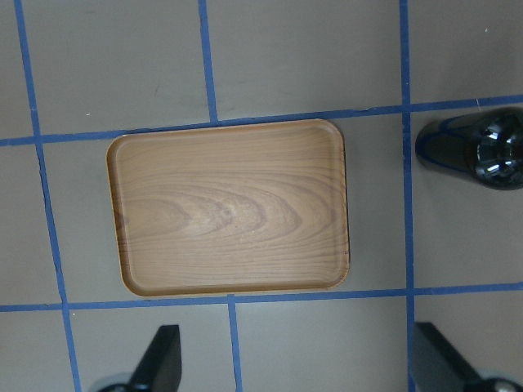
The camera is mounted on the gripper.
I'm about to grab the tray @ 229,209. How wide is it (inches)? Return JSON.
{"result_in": 12.3}
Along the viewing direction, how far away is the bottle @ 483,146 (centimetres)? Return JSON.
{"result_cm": 32.1}
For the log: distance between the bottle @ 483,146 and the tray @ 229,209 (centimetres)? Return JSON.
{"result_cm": 30.4}
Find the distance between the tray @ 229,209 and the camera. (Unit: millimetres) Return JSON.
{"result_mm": 506}
